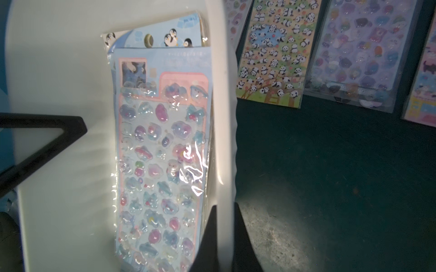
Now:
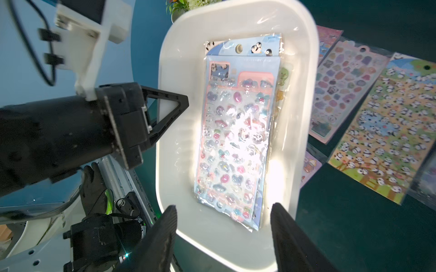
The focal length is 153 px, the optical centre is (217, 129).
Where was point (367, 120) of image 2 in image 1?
[258, 35]
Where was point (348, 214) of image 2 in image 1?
[261, 139]
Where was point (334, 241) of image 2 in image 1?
[256, 171]
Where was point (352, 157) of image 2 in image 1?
[253, 80]
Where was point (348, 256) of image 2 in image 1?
[269, 179]
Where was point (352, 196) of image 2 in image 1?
[261, 119]
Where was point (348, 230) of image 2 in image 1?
[265, 155]
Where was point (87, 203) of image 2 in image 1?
out of view
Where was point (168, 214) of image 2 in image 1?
on the gripper
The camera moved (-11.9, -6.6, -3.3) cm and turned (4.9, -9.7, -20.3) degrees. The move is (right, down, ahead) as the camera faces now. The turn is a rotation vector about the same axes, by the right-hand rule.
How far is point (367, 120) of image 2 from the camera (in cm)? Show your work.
Same point in image 1: (258, 35)
Lens distortion: small, but non-square pixels can throw off triangulation
Depth ≈ 26.8 cm
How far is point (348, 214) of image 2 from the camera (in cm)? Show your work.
Same point in image 1: (261, 139)
Lens distortion: small, but non-square pixels can throw off triangulation
Depth ≈ 24.4 cm
